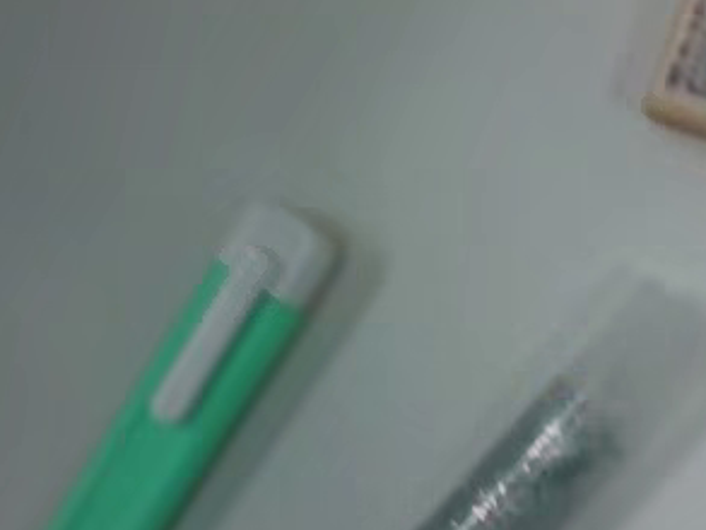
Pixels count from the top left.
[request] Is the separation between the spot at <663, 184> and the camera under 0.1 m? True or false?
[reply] False.
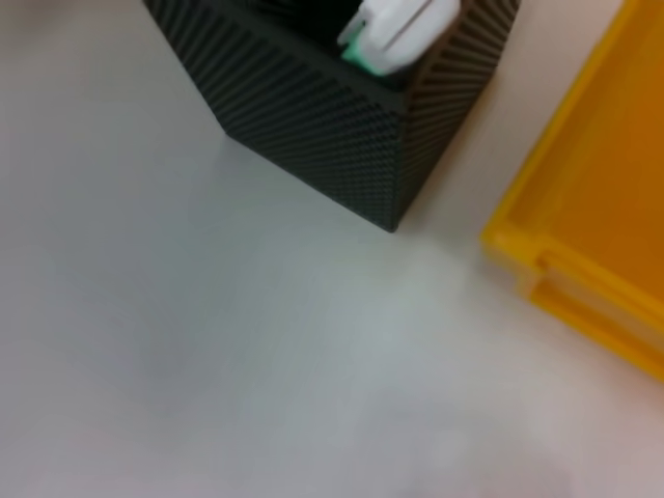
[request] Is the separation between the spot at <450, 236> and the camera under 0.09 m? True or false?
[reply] False.
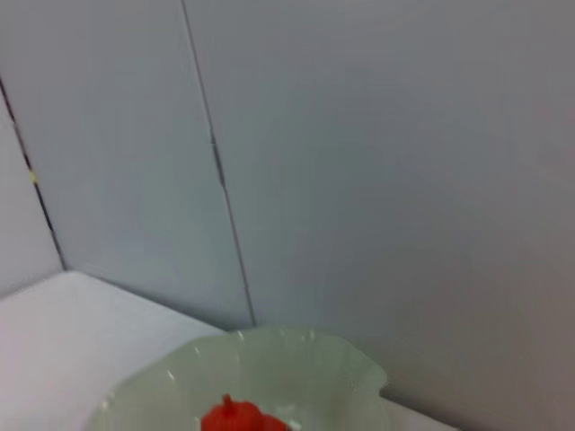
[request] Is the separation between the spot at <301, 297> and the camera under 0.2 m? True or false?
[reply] False.
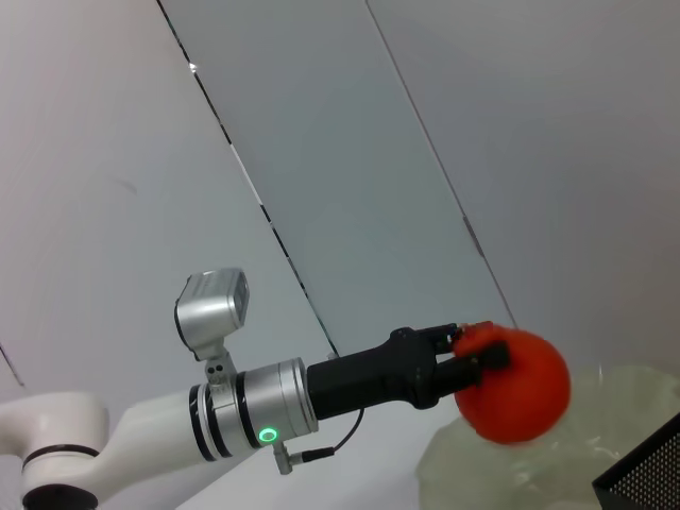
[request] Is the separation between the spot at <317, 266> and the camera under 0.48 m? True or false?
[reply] False.
